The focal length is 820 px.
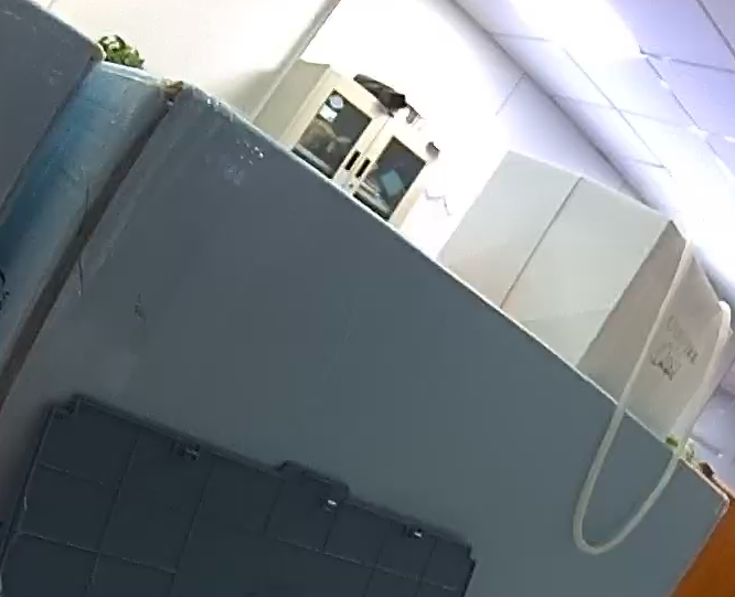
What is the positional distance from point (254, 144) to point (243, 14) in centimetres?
378.9

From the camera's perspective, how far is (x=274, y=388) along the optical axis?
0.823ft

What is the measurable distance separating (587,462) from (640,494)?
66 millimetres

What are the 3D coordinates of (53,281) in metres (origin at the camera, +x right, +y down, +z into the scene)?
(-0.080, -0.007, 0.201)

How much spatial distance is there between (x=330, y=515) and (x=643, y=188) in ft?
16.874

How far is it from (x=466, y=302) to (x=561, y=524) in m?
0.148

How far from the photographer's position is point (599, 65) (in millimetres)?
3932

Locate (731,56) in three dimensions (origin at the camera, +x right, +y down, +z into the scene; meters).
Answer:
(1.422, -1.040, 3.020)

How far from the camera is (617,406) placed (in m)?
0.368

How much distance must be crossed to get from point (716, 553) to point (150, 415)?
50.7cm

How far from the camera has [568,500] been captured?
0.369 metres

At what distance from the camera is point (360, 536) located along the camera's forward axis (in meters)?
0.287

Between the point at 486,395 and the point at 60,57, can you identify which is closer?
the point at 60,57

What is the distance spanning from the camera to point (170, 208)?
0.694 feet

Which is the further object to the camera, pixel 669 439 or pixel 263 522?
pixel 669 439

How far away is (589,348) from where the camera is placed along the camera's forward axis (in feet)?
1.212

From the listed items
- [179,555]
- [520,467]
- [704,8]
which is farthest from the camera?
[704,8]

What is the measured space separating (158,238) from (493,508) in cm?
19.6

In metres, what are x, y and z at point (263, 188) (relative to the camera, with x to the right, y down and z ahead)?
(-0.029, -0.031, 0.226)

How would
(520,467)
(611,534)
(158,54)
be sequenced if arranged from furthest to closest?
(158,54), (611,534), (520,467)

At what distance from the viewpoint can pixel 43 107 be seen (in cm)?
20.4

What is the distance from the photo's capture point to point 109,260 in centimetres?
20.6

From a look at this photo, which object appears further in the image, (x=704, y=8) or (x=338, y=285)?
(x=704, y=8)
